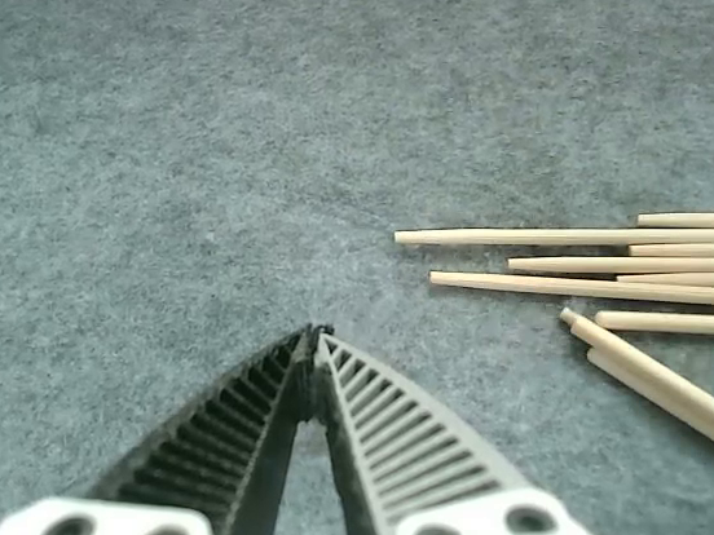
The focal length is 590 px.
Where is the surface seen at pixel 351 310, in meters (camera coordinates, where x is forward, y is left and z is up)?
(0.210, 0.002, -0.015)

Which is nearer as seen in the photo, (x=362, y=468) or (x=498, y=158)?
(x=362, y=468)

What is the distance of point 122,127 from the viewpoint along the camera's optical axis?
263 millimetres

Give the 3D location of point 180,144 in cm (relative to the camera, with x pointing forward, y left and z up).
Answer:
(25.6, 7.8, 5.5)

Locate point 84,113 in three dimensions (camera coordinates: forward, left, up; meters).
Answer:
(0.270, 0.129, 0.073)

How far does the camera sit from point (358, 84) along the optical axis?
267 mm

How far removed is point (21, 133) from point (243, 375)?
0.22 m

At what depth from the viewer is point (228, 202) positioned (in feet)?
0.78

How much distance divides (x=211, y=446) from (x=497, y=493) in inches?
1.75

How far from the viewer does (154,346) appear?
0.681 feet

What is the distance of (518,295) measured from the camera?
0.21 metres

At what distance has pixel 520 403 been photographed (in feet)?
0.63

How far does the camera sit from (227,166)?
0.25 metres

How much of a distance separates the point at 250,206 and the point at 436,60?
11.3 cm

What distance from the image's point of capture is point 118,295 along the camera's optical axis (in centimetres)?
21.9

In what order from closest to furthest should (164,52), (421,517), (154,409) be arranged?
1. (421,517)
2. (154,409)
3. (164,52)

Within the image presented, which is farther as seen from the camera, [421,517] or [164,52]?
[164,52]

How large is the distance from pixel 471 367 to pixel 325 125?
0.402ft

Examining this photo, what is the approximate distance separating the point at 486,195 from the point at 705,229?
7.6 cm

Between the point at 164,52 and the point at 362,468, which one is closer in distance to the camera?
the point at 362,468

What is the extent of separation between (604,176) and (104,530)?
21.8 cm

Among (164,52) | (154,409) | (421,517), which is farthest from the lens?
(164,52)

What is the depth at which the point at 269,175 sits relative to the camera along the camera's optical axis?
0.798 feet
